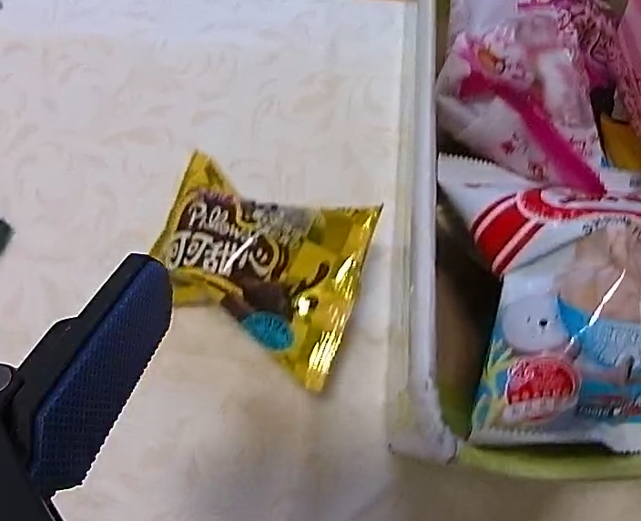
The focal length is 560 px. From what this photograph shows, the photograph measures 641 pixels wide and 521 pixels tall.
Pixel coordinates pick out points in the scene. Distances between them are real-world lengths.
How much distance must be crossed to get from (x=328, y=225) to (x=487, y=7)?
120 mm

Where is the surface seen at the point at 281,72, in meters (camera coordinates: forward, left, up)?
(0.332, 0.025, 0.114)

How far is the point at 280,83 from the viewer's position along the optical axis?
33.1 cm

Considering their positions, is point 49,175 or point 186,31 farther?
point 186,31

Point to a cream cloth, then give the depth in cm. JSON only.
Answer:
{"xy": [119, 127], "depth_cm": 31.5}

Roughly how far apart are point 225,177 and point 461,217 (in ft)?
0.466

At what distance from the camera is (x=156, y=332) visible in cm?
11.2

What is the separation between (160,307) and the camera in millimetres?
115

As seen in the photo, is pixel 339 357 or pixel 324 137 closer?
pixel 339 357

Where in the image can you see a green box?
[422, 56]

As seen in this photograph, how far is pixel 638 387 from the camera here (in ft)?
0.558

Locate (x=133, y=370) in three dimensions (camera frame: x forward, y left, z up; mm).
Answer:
(102, 36, -22)

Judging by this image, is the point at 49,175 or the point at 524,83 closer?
the point at 524,83

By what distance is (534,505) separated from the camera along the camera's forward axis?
0.266m

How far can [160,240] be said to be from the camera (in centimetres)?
27.2

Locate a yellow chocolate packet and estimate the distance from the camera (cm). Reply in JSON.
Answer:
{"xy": [267, 264], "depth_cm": 24.6}

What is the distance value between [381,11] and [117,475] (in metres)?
0.335

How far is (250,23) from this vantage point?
1.136ft

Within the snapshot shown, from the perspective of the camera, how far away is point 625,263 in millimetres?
172

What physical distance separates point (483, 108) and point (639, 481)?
235mm
